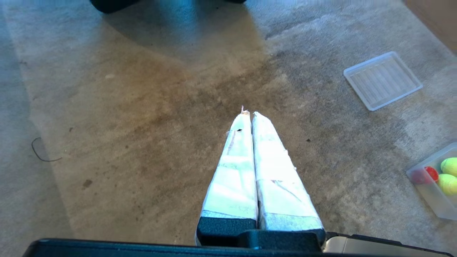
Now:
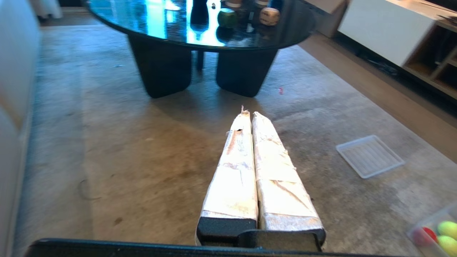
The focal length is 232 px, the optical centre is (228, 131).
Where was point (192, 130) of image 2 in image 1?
[164, 60]
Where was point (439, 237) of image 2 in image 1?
[440, 176]
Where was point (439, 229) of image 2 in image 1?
[443, 167]
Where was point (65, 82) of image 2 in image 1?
out of view
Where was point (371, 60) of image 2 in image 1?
out of view
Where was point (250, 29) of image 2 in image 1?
out of view
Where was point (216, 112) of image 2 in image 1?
[194, 29]
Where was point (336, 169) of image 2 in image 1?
[340, 101]
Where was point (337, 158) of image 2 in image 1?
[343, 85]
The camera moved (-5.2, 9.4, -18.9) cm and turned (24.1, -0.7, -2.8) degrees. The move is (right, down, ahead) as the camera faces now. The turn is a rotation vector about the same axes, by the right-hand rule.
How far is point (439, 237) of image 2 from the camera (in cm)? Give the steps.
In image 1: (440, 176)
Lens distortion: small
Corrected for the turn = (440, 176) rotated by (-24.1, 0.7, 2.8) degrees = (486, 310)
Parallax in y = 310 − 237 = 73 px
Pixels from centre = 310 − 131 = 179 px
Depth = (focal length × move down − pixels from centre × move ahead) ÷ parallax = (232 × 9.4 − 179 × (-18.9)) ÷ 73 = (2180.8 − (-3383.1)) ÷ 73 = 5563.9 ÷ 73 = 76.2 cm
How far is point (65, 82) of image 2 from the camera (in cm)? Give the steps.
In image 1: out of view, so can't triangulate
Estimated depth ≈ 114.5 cm
